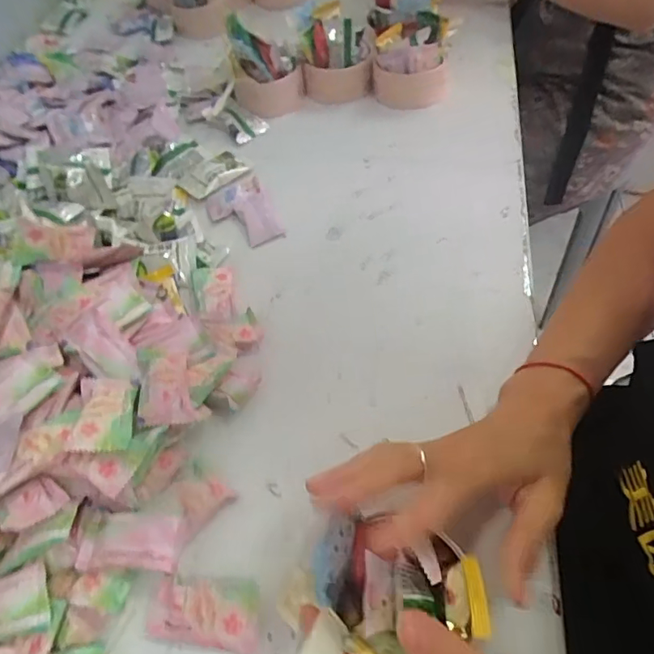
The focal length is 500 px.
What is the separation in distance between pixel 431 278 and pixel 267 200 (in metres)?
0.184

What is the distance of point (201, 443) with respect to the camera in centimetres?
35.1

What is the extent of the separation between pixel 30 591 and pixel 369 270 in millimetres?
335

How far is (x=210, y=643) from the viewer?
28.7cm

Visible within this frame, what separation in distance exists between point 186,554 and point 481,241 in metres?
0.347

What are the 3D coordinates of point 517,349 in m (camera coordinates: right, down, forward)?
(0.147, 0.017, 0.385)

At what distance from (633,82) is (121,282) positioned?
0.787m

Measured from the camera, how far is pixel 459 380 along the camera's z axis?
37.8 centimetres

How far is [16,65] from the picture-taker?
27.19 inches

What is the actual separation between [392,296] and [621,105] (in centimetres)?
60.7

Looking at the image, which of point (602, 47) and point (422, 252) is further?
point (602, 47)

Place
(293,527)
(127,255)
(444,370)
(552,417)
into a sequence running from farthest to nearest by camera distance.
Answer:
(127,255)
(444,370)
(293,527)
(552,417)

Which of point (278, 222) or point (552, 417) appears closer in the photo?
point (552, 417)

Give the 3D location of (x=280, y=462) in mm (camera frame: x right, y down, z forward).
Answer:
(-33, 95, 349)

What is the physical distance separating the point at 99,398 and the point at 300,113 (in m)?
0.417

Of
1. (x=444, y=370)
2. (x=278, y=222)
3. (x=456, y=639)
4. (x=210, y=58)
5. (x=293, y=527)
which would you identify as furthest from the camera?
(x=210, y=58)

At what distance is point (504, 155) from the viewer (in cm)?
51.9

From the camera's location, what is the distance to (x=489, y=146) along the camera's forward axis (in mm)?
531

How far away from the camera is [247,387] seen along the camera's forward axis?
1.237 feet

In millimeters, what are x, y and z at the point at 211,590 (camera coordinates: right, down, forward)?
(-69, 157, 297)

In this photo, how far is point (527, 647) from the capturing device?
280 mm

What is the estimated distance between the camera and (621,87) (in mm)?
749

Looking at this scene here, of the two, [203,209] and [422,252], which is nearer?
[422,252]
